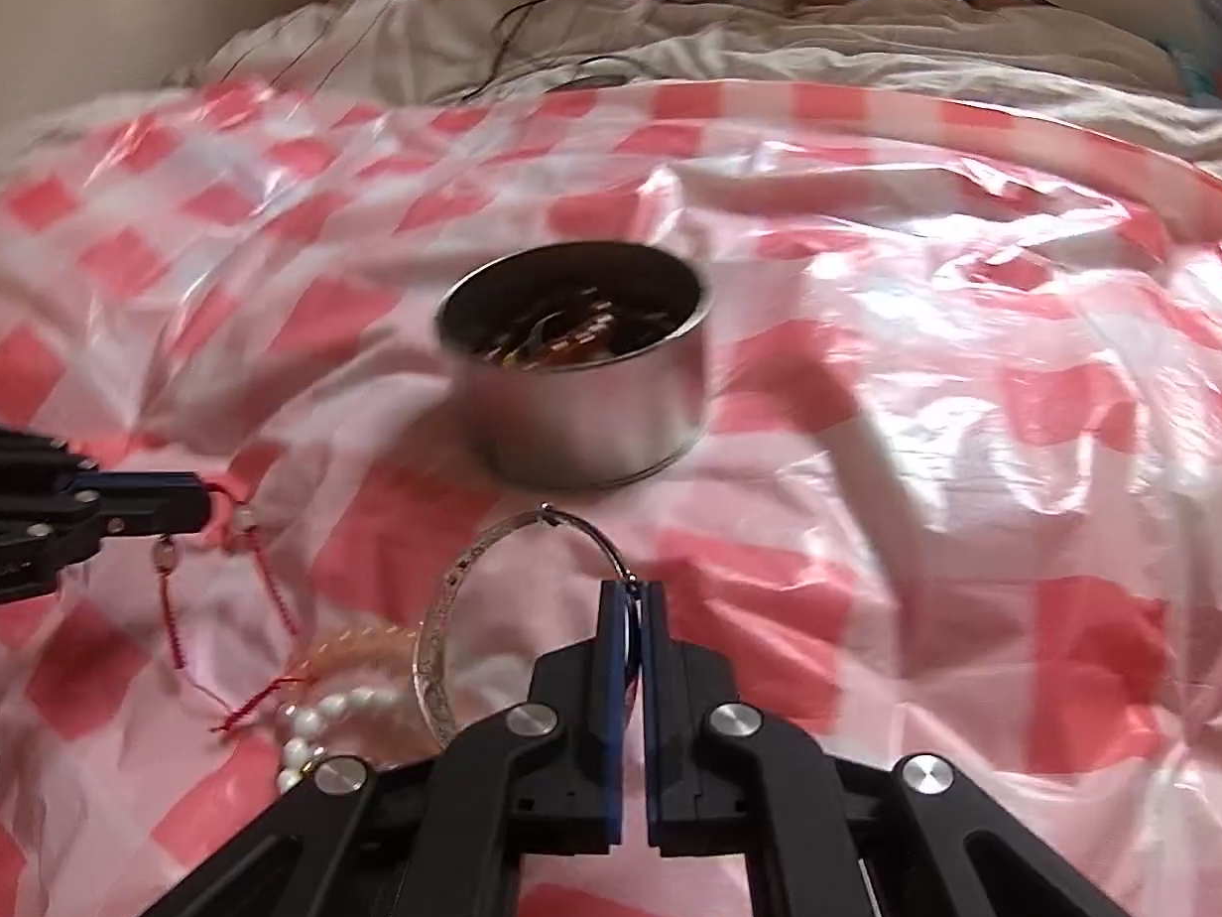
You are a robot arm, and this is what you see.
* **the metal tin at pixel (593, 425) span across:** 82mm
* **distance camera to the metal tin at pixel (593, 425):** 192mm
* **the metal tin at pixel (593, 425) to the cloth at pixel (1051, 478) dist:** 150mm
